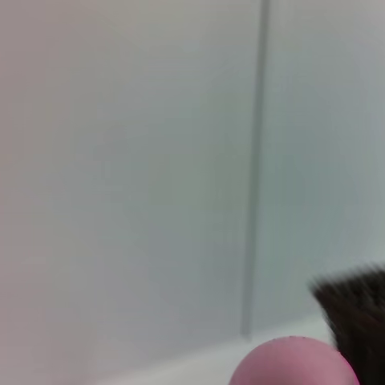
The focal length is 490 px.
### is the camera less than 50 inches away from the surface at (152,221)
yes

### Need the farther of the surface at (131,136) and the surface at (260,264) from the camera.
surface at (260,264)

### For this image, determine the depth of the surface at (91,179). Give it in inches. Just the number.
17.0

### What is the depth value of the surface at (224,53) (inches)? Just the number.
19.2

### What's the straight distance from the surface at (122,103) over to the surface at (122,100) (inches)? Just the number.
0.1

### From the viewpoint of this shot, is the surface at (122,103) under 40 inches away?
yes

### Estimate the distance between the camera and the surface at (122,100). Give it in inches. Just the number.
17.1

